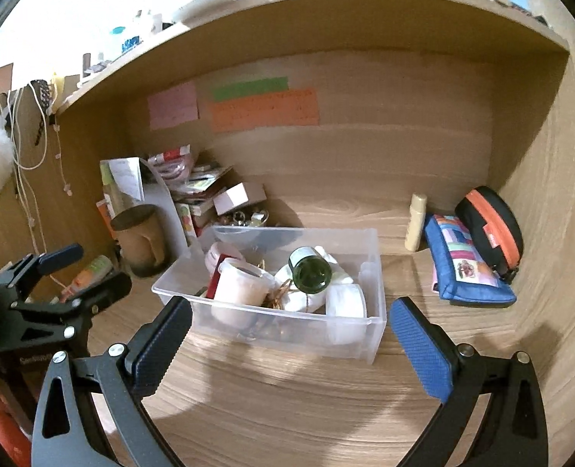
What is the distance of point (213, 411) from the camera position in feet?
0.594

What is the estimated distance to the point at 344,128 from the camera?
14.23 inches

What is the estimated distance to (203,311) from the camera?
0.777 ft

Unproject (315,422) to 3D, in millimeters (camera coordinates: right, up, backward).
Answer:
(25, -175, -168)

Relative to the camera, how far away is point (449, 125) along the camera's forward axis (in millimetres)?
297

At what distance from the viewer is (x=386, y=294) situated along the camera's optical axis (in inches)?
12.09

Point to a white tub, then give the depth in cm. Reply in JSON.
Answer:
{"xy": [242, 287], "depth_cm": 24.4}

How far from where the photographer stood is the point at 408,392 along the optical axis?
0.582 ft

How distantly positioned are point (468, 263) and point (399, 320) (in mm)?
233

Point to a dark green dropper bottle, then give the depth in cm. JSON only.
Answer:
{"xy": [310, 272], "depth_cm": 23.9}

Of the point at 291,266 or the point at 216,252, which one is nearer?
the point at 291,266

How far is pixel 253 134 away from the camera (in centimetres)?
41.1

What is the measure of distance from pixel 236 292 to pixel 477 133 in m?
0.445

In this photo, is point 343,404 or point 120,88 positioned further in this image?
point 120,88

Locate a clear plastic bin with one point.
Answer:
(278, 326)

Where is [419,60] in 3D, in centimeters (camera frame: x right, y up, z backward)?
(20.9, 27.6, -26.0)

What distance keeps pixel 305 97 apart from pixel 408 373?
41.8 centimetres

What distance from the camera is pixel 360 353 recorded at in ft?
0.702

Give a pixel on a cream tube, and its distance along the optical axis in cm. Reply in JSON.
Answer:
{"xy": [417, 222], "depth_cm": 34.9}

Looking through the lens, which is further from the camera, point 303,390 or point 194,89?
point 194,89

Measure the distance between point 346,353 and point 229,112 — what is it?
43.0 cm
